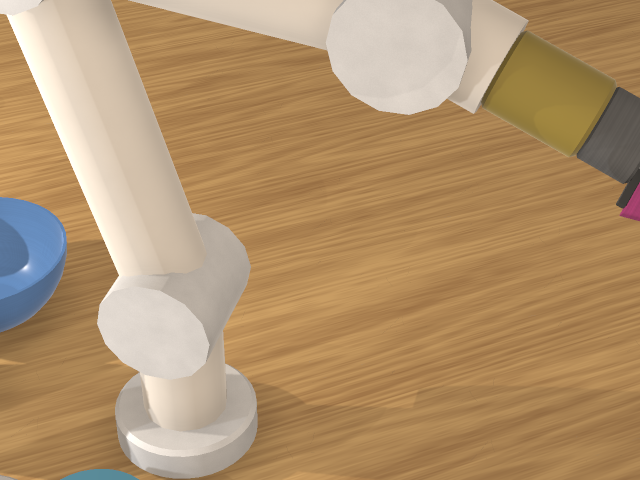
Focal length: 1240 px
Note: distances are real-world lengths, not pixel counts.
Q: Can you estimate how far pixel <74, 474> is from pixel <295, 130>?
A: That's roughly 0.61 m.
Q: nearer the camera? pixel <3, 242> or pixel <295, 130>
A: I'd say pixel <3, 242>.
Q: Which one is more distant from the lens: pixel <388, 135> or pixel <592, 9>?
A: Pixel <592, 9>, it's more distant.
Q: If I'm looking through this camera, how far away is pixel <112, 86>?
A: Pixel <112, 86> sits about 0.89 m away.
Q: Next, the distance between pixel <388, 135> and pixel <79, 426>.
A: My estimate is 0.58 m.
